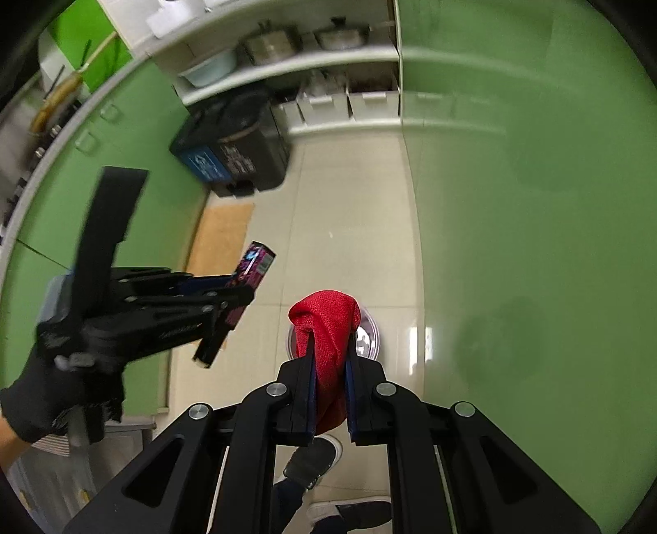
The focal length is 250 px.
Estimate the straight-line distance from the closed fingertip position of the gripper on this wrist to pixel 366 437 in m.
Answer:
0.069

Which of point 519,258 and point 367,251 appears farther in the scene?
point 367,251

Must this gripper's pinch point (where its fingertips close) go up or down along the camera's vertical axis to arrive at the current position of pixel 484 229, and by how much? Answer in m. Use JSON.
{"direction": "up", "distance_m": 0.096}

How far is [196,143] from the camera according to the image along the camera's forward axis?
0.723m

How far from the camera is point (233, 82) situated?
749mm

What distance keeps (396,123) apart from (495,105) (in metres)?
0.927

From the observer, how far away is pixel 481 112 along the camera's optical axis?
19.5 centimetres

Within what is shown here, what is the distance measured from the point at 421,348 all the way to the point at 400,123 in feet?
2.978

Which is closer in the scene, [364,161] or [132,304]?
[132,304]

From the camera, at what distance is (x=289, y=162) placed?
3.453ft

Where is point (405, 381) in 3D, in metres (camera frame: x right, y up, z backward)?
(0.216, -0.297, -0.669)

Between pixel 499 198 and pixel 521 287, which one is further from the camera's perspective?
pixel 499 198

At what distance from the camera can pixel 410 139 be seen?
0.743 metres

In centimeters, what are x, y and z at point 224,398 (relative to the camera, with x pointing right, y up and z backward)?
(-37.0, -41.3, -75.2)

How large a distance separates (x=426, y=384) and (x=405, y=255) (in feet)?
1.346

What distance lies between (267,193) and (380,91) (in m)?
0.661

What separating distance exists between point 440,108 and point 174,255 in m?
1.023

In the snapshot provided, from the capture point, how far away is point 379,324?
2.436 feet

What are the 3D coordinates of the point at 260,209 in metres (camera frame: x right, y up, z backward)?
(-0.290, 0.289, -0.987)

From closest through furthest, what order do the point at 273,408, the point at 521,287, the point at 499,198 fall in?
the point at 273,408, the point at 521,287, the point at 499,198

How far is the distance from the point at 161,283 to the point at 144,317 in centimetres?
8.7

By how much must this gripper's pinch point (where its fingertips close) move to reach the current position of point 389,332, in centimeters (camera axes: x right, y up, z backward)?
(17.4, -12.1, -59.9)

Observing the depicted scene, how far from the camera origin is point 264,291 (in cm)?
85.7

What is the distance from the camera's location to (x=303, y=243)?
887 mm

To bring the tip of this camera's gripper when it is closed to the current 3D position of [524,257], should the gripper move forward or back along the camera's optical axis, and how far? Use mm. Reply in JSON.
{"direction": "forward", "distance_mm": 35}

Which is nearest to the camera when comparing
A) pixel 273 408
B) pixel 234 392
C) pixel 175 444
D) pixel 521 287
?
pixel 175 444

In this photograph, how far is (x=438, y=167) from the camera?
43.9 cm
